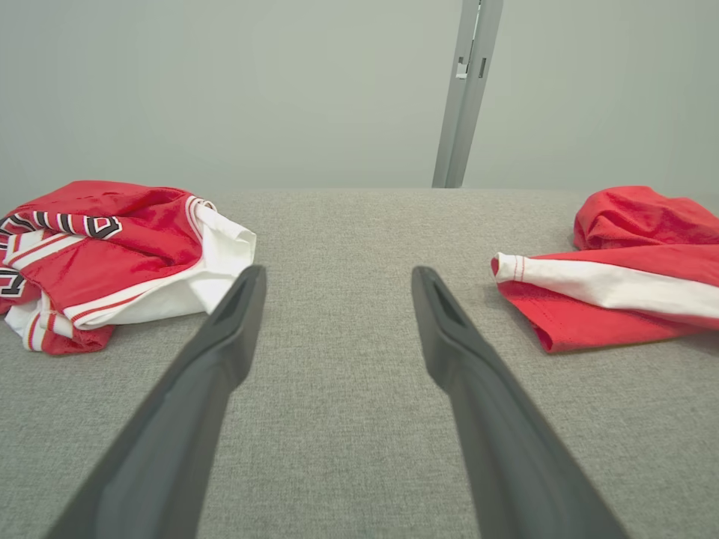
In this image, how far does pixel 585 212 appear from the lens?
34.6 centimetres

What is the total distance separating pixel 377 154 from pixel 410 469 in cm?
65.9

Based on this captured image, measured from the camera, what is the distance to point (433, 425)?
207 mm

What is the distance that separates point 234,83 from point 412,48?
32.7cm

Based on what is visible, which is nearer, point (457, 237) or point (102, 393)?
point (102, 393)

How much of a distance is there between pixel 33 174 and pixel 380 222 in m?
0.73

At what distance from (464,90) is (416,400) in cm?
67.6

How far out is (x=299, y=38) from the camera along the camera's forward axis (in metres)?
0.61

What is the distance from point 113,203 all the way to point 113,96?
18.01 inches

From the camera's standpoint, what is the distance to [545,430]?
0.07 m

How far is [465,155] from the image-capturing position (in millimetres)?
791

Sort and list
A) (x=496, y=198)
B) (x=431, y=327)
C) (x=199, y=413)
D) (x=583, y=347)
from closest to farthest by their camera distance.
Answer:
1. (x=199, y=413)
2. (x=431, y=327)
3. (x=583, y=347)
4. (x=496, y=198)

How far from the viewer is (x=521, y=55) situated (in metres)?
0.70

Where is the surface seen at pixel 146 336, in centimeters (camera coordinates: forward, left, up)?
(23.6, 14.4, -4.5)

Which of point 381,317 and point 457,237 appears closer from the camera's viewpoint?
point 381,317

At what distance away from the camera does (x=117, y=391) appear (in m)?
0.20

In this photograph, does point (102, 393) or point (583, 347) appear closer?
point (102, 393)

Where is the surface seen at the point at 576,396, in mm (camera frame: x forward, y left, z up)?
(228, -129, -75)

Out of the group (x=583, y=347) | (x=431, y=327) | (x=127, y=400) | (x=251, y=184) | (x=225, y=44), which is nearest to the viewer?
(x=431, y=327)

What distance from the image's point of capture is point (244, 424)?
0.647ft

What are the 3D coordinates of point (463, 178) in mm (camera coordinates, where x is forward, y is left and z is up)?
(821, -229, 202)

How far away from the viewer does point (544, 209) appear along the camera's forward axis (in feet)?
1.44

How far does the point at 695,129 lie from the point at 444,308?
3.624 ft
